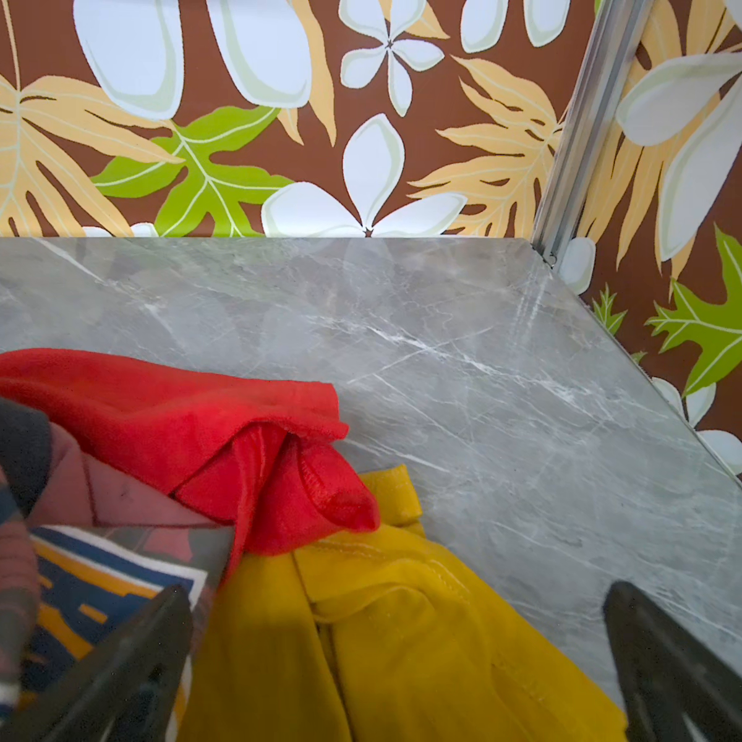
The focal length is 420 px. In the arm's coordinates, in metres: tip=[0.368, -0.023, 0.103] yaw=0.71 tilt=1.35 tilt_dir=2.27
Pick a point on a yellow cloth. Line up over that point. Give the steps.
Yellow cloth: pixel (360, 640)
Going straight down, the gripper lands at: (376, 698)
Offset right in the picture ≈ -0.007 m
Offset up in the picture ≈ 0.015 m
Picture right, in the arm's axes = (cos(yaw), sin(yaw)) = (cos(0.71), sin(0.71)) = (0.758, 0.652)
Picture up, in the arm's axes = (-sin(yaw), cos(yaw)) = (-0.652, 0.758)
Move = offset right · picture right + offset up · picture up = -0.007 · (0.758, 0.652) + 0.015 · (-0.652, 0.758) = (-0.015, 0.007) m
Target = tip + move = (0.368, -0.023) + (-0.015, 0.007) = (0.353, -0.016) m
Distance to move = √((-0.015)² + 0.007²) = 0.017 m
Lined up before moving (within 0.02 m)? 0.017 < 0.02, so yes
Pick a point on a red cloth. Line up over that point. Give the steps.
Red cloth: pixel (216, 439)
Going straight down, the gripper lands at: (376, 698)
Offset right in the picture ≈ -0.058 m
Offset up in the picture ≈ 0.054 m
Picture right, in the arm's axes = (cos(yaw), sin(yaw)) = (cos(0.71), sin(0.71)) = (0.758, 0.652)
Picture up, in the arm's axes = (-sin(yaw), cos(yaw)) = (-0.652, 0.758)
Move = offset right · picture right + offset up · picture up = -0.058 · (0.758, 0.652) + 0.054 · (-0.652, 0.758) = (-0.079, 0.003) m
Target = tip + move = (0.368, -0.023) + (-0.079, 0.003) = (0.289, -0.020) m
Distance to move = √((-0.079)² + 0.003²) = 0.079 m
Lined up before moving (within 0.02 m)? 0.079 ≥ 0.02, so no
